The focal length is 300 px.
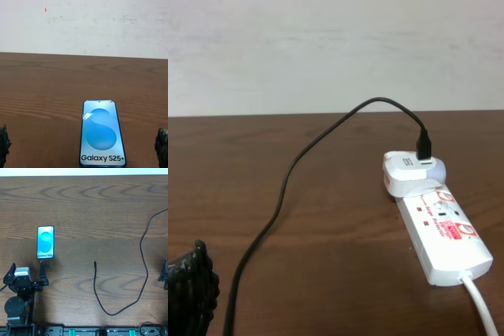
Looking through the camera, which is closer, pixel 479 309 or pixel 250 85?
pixel 479 309

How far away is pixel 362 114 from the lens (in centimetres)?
60.3

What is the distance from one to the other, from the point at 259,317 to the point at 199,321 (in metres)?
0.178

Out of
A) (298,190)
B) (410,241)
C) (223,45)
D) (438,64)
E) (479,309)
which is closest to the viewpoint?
(479,309)

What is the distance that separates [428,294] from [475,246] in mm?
62

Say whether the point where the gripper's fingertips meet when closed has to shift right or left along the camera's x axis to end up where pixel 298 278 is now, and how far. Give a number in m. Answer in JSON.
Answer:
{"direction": "left", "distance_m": 0.041}

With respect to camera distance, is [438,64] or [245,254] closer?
[245,254]

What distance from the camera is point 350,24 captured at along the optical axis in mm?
529

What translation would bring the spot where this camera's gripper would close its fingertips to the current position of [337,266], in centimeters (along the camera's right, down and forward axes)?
(-0.5, 5.9, 19.4)

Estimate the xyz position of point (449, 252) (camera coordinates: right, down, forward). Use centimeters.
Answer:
(10.2, 7.6, 26.5)

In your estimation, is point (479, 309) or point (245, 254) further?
point (245, 254)

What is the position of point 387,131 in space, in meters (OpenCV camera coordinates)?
(0.092, -0.064, 0.530)

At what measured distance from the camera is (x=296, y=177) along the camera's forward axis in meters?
0.417

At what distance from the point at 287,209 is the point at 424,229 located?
0.528ft

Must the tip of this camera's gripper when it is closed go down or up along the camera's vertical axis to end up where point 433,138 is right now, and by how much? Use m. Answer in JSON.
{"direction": "up", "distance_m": 0.085}

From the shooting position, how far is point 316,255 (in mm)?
302

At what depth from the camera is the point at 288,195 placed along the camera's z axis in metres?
0.385

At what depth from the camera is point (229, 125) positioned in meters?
0.563

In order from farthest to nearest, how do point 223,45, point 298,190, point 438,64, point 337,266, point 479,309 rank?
point 438,64 → point 223,45 → point 298,190 → point 337,266 → point 479,309

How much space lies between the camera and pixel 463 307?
247 mm

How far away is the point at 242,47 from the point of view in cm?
53.5

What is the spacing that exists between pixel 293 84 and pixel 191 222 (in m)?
0.328

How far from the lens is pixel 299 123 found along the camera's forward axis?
0.566 meters

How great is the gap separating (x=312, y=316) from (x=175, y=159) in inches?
13.22

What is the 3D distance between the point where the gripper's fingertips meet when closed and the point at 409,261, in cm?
21.4

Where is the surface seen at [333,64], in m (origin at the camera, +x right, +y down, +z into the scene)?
(-0.003, -0.194, 0.564)

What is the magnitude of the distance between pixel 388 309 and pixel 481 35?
0.526 m
